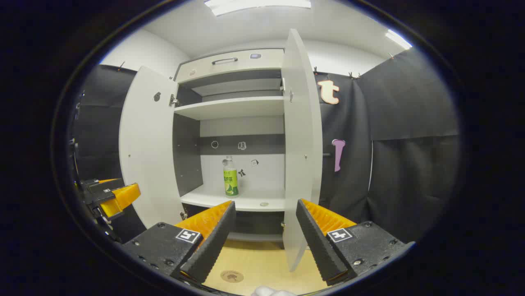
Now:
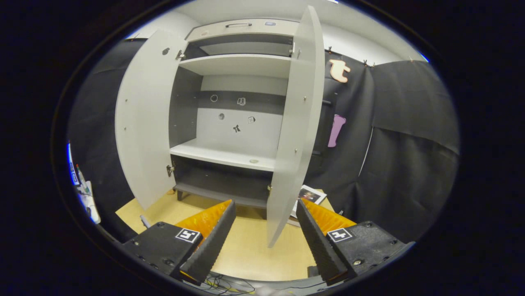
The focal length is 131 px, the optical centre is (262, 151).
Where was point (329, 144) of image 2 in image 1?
[335, 169]
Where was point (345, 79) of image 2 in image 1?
[336, 99]
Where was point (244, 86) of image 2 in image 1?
[242, 128]
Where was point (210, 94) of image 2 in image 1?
[210, 140]
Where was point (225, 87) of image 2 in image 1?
[224, 132]
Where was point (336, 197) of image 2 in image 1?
[350, 216]
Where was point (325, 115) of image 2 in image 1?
[326, 142]
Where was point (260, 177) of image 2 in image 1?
[272, 213]
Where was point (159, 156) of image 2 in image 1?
[170, 202]
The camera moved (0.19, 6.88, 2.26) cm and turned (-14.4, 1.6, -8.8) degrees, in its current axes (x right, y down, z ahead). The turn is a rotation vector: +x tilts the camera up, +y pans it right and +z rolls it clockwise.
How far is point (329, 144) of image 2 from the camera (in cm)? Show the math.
In image 1: (335, 169)
Lens distortion: too large to triangulate
Estimated depth ≈ 97.2 cm
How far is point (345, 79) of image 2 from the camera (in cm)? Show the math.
In image 1: (336, 99)
Lens distortion: too large to triangulate
Estimated depth ≈ 76.2 cm
